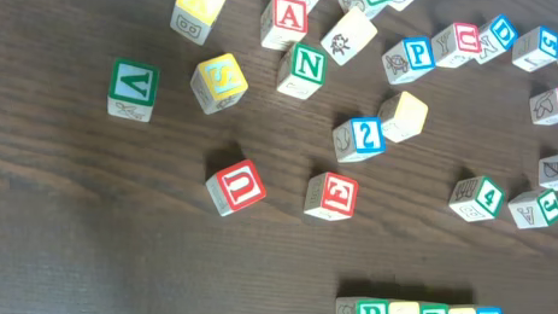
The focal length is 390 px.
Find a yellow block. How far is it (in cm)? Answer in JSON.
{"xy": [223, 79], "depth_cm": 28.7}
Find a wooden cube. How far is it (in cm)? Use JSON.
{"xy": [234, 185], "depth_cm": 27.9}
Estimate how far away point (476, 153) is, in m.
0.401
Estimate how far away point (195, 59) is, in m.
0.315
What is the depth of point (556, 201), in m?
0.386
